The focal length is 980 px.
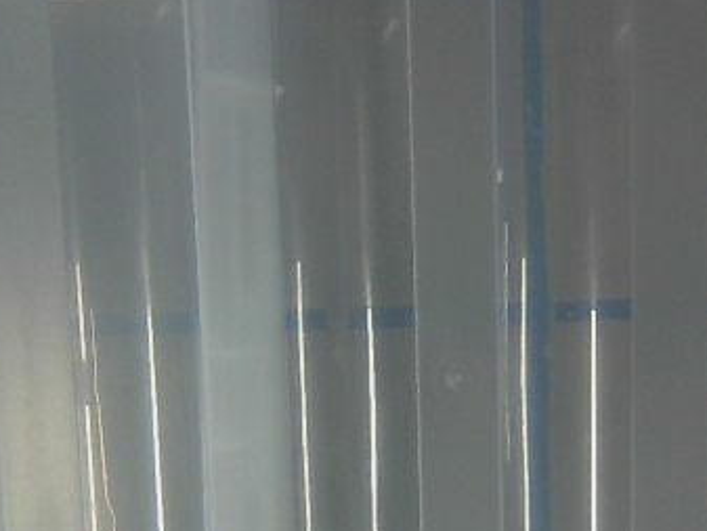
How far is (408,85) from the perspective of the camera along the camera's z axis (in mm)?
454

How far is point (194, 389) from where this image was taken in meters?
0.469

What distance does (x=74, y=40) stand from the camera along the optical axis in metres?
0.466

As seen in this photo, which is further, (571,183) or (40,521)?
(40,521)

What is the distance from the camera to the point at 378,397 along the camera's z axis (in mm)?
462

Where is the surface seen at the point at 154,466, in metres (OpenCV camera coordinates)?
(-0.094, 0.096, 0.473)

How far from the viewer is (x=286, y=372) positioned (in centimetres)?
46.5

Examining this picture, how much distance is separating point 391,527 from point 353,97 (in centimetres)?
20.4

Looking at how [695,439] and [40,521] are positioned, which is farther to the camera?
[40,521]

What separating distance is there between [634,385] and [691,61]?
0.499ft

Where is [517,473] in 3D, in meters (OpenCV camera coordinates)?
(0.078, 0.099, 0.457)

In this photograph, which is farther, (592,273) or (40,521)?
(40,521)

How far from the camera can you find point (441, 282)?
457 mm

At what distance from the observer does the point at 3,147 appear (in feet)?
1.547

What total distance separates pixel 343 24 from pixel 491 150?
0.288ft

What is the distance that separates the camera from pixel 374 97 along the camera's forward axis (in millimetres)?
456

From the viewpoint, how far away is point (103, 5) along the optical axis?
0.464 metres

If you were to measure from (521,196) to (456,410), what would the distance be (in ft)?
0.346

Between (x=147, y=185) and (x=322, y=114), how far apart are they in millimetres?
86

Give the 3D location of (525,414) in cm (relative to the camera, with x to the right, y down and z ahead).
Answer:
(8.1, 7.1, 45.5)

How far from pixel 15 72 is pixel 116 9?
5.4cm
